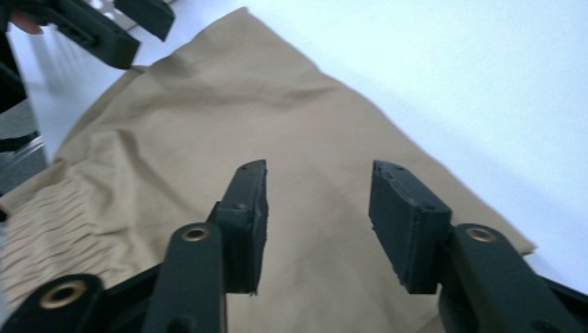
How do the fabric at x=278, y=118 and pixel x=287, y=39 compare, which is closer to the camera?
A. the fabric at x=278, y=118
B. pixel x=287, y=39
A. the fabric at x=278, y=118
